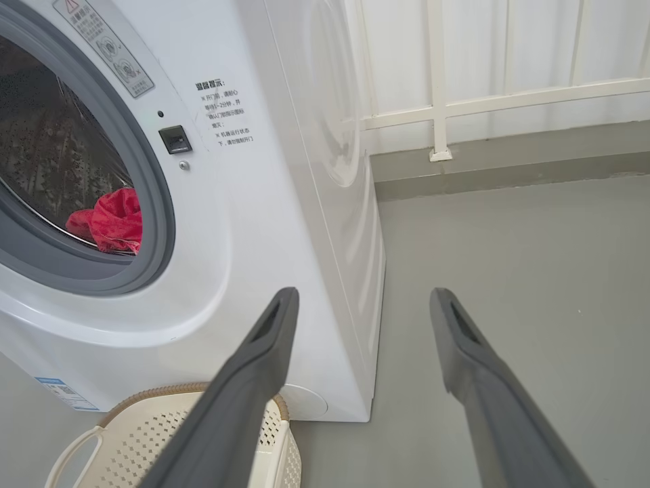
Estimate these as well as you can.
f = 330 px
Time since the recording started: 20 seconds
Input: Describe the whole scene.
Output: A white front-loading laundry machine stands on a grey floor, with a piece of fabric inside its drum. A cream plastic basket with holes sits in front of it, and a white railing runs along a low ledge behind. Two grey gripper fingers reach in from the bottom of the view.
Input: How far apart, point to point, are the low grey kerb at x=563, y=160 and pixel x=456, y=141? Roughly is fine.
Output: I get 396mm.
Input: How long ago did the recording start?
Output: The recording started 20 seconds ago.
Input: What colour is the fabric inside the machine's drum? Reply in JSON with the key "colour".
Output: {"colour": "red"}
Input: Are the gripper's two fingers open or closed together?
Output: The gripper's two fingers are open, with a gap between them.
